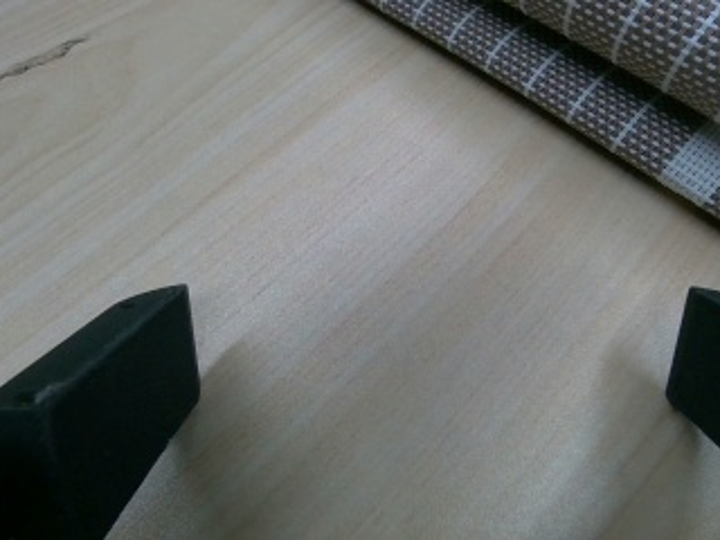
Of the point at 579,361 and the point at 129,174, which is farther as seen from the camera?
the point at 129,174

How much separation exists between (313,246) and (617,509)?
80mm

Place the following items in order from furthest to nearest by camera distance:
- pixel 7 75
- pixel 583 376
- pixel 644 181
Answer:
pixel 7 75 → pixel 644 181 → pixel 583 376

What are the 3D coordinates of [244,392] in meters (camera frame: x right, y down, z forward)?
(-0.023, 0.024, 0.098)

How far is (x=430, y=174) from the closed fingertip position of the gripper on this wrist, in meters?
0.031

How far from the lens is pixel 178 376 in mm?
80

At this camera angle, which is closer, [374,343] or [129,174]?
[374,343]

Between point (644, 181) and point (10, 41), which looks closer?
point (644, 181)

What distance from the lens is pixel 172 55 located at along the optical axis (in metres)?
0.143

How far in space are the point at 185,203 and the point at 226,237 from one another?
0.015 meters

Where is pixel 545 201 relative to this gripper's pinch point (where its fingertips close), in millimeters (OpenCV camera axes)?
(28, -23, 4)

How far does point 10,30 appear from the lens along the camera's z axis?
0.151 m

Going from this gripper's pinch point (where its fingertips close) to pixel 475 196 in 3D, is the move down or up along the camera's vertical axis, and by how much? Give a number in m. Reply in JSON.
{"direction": "up", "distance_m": 0.024}

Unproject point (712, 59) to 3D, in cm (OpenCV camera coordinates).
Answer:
(7.1, -4.2, 9.3)

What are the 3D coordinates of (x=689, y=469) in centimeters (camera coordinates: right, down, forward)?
(6.2, 3.7, 8.8)

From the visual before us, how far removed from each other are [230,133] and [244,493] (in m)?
0.087

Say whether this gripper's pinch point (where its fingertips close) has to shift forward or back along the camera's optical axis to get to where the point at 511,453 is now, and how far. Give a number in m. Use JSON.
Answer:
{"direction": "back", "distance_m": 0.021}

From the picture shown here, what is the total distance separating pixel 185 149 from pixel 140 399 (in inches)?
3.00

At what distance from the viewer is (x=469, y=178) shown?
11.9cm

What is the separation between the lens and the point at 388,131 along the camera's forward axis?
127 millimetres

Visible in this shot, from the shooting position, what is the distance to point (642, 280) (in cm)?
10.5

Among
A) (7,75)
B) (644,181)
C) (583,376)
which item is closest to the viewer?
(583,376)

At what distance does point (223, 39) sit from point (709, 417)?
5.92 inches

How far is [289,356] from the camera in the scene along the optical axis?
10.1 centimetres

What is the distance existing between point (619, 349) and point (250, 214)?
3.44 inches

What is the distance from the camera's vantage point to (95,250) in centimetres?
11.5

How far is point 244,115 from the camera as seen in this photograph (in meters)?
0.131
